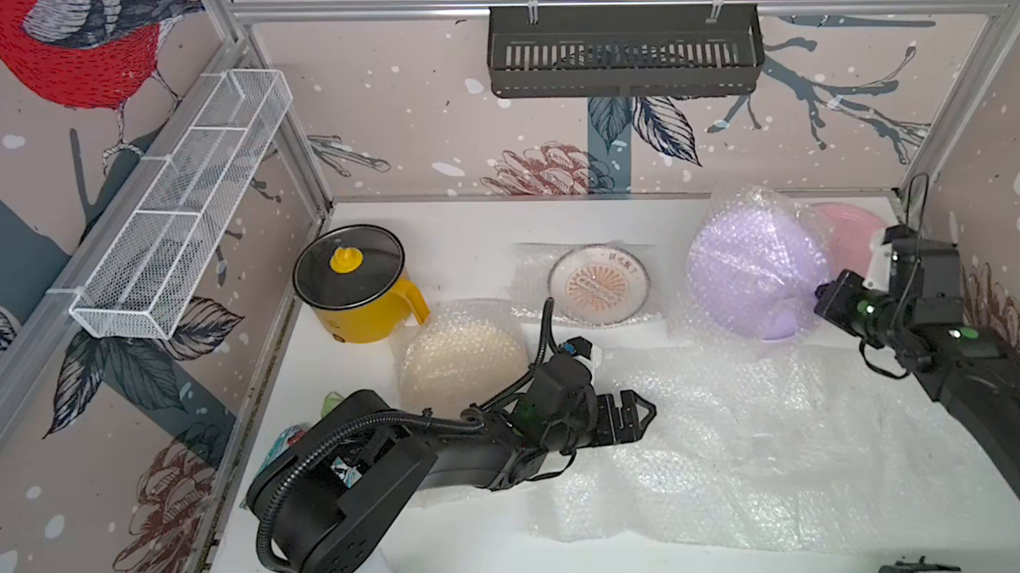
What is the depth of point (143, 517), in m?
0.782
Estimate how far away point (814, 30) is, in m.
1.018
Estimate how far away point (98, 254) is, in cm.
67.6
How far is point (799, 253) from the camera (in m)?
0.864
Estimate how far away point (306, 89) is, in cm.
108.2
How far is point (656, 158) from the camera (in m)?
1.219
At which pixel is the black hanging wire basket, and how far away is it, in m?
(554, 53), 1.082 m
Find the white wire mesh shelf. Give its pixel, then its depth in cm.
(144, 288), 70.7 cm
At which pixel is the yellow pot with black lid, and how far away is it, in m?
(350, 275), 0.953 m
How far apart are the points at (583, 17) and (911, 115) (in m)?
0.640
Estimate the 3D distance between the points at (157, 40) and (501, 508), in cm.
78.3
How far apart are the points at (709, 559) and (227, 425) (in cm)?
75.3
